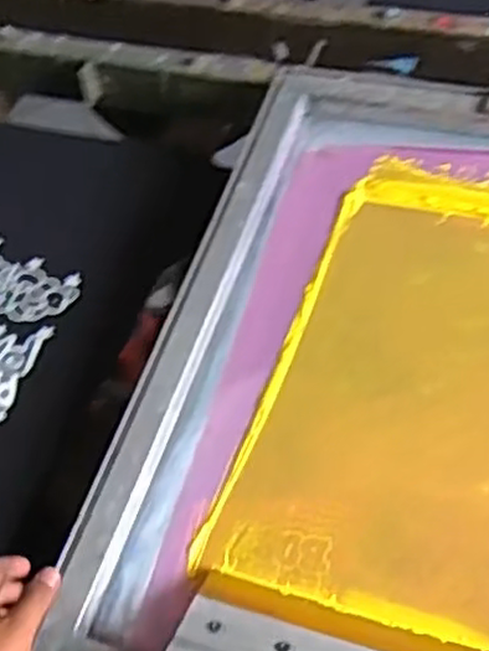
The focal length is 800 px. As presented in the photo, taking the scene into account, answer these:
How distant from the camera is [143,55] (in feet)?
3.204

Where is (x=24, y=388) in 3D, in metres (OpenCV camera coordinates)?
(-0.201, 0.060, 0.725)

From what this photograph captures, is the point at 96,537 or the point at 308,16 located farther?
the point at 308,16

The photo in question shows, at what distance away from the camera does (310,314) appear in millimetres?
728

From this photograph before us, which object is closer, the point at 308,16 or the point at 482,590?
the point at 482,590

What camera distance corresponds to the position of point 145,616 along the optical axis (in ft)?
1.862

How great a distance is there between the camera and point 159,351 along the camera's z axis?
0.688m

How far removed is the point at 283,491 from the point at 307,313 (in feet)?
0.581

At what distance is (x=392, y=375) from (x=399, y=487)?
0.105 meters

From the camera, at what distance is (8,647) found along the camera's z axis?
458mm

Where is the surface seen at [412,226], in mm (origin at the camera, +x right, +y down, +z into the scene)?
(157, -88, 781)

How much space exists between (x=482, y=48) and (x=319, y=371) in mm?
482

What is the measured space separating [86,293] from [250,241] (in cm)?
16.8

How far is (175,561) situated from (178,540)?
0.018 meters

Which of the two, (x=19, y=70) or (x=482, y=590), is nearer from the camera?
(x=482, y=590)

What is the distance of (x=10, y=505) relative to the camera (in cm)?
65.9

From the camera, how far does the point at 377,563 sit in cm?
58.4

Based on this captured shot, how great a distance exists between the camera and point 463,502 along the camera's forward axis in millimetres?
606

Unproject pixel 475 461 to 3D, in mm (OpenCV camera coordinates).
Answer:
(183, 109, 625)

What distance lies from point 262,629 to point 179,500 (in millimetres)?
139

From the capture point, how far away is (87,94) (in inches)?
38.96
